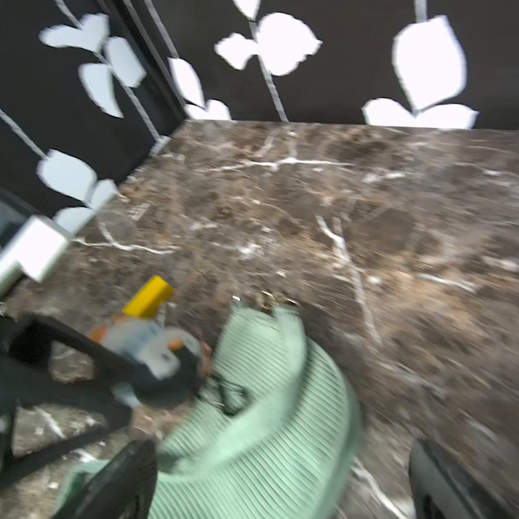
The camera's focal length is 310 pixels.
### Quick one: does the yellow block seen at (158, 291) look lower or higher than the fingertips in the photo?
Higher

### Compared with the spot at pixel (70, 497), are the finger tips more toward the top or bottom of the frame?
Top

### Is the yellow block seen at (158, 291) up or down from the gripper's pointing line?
Down

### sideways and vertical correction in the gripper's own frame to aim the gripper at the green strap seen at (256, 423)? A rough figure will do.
Left by 2 cm / down by 9 cm

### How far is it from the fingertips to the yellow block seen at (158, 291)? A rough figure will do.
Approx. 32 cm

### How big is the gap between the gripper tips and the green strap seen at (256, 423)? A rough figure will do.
Approx. 12 cm

